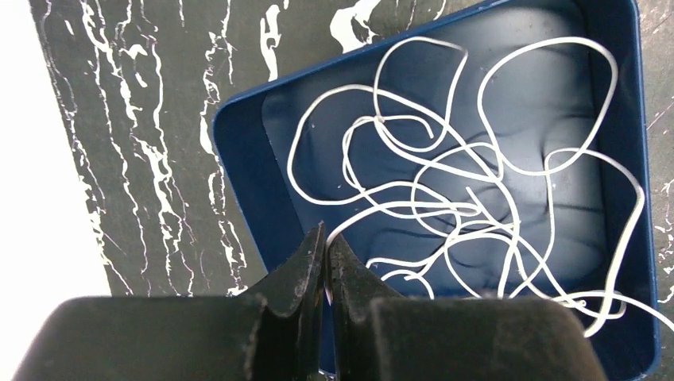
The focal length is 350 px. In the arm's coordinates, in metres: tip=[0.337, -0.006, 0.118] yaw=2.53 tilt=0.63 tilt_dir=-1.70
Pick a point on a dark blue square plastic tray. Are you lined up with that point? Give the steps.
Dark blue square plastic tray: pixel (546, 91)
Spot straight below the gripper: (367, 181)
Gap right in the picture ≈ 0.092 m
Gap up in the picture ≈ 0.059 m
Picture right, in the arm's axes = (cos(yaw), sin(yaw)) = (cos(2.53), sin(2.53)) = (-0.819, 0.574)
Picture up, in the arm's axes = (-sin(yaw), cos(yaw)) = (-0.574, -0.819)
Move = gap right × picture right + gap up × picture up = 0.092 × (-0.819, 0.574) + 0.059 × (-0.574, -0.819) = (-0.109, 0.004) m
Goal = tip + move = (0.337, -0.006) + (-0.109, 0.004) = (0.228, -0.002) m
Length of the move = √((-0.109)² + 0.004²) = 0.109 m
Lined up (within 0.02 m)? 0.109 ≥ 0.02, so no
